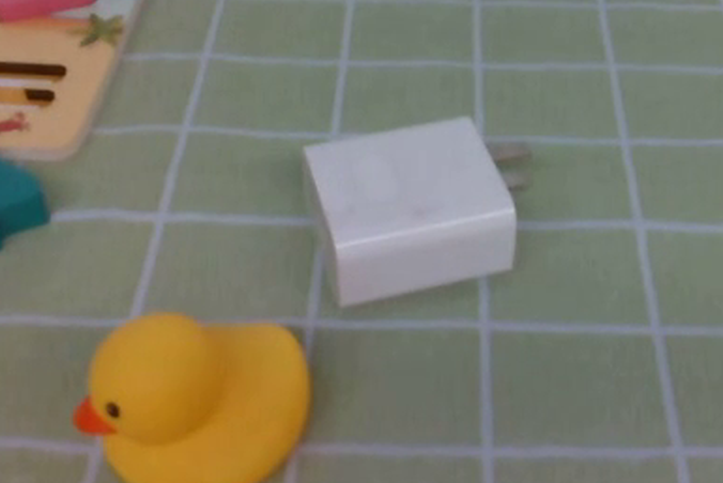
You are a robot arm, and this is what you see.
Question: Would moving the gripper leftward in the image take it from the yellow duck toward the white charger?
Answer: no

Question: Does dragging the yellow duck rightward take it away from the middle of the image?
Answer: no

Question: Turn the image upside down: which of the yellow duck or the white charger would now appear higher?
Answer: the yellow duck

